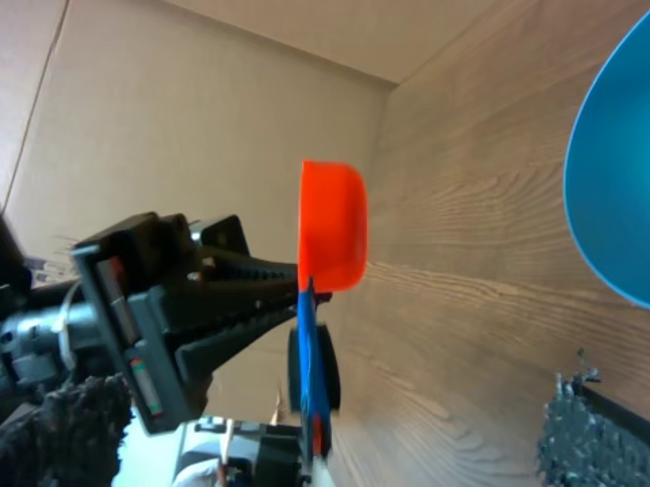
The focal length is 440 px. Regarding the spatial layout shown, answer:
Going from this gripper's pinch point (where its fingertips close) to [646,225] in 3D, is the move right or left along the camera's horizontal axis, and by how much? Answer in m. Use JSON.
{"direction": "right", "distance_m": 0.185}

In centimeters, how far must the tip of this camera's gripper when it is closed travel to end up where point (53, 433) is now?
5.3

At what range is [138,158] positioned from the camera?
0.824 metres

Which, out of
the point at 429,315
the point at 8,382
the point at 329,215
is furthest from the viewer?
the point at 429,315

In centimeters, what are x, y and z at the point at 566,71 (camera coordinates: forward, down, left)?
(42.9, -17.3, -24.3)

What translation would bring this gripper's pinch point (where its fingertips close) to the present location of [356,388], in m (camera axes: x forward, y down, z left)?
(0.708, 0.231, -0.056)

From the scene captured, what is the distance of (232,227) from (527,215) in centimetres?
30.7

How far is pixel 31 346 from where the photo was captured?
20.5 centimetres

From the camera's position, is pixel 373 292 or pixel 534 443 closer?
pixel 534 443

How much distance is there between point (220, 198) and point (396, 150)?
356mm

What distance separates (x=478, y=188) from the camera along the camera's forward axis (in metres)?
0.543

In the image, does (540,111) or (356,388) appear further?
(356,388)

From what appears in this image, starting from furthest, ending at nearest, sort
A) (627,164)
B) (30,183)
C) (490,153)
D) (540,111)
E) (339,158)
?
1. (339,158)
2. (30,183)
3. (490,153)
4. (540,111)
5. (627,164)

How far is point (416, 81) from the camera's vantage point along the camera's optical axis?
2.676 ft

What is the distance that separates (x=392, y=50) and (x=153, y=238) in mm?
686

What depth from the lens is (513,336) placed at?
0.428 meters

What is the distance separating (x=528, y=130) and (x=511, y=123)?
0.040 m

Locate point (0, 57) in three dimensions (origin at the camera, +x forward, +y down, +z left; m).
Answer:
(0.747, -0.311, 0.540)

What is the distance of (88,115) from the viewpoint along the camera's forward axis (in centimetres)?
79.2

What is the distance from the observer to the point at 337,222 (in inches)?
7.32

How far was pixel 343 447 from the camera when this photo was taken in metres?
0.813

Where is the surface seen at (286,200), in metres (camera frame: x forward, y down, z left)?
(0.916, -0.088, 0.078)

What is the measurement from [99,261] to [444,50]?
69.1 centimetres

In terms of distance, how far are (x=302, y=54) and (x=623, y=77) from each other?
0.730 meters

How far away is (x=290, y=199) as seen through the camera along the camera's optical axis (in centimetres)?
91.9

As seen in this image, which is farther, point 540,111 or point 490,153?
point 490,153

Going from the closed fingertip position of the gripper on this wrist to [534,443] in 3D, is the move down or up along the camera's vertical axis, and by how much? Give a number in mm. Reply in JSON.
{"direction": "down", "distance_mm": 140}
